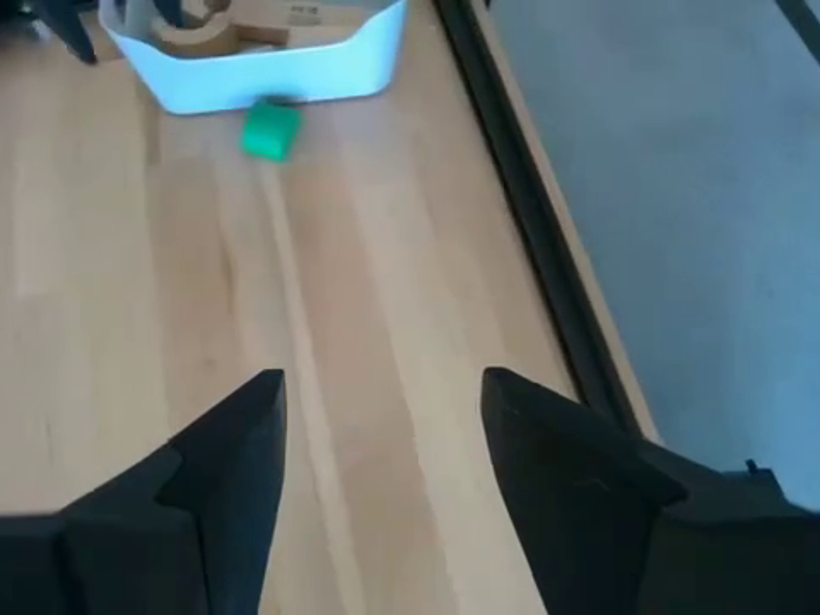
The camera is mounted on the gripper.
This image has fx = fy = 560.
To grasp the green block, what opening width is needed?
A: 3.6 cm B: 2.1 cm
A
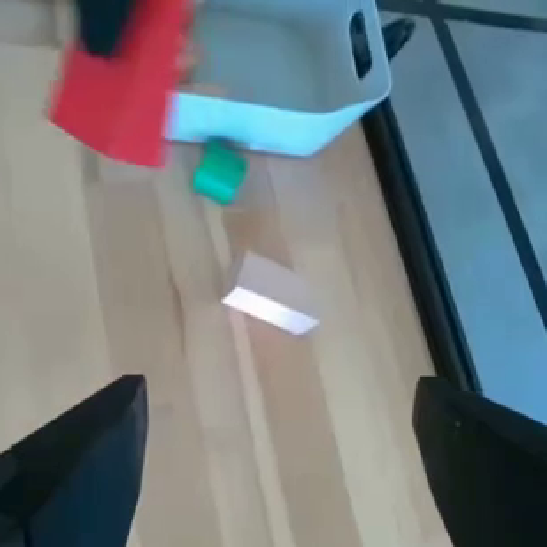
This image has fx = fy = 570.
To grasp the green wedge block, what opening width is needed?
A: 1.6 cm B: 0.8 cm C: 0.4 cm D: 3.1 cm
D
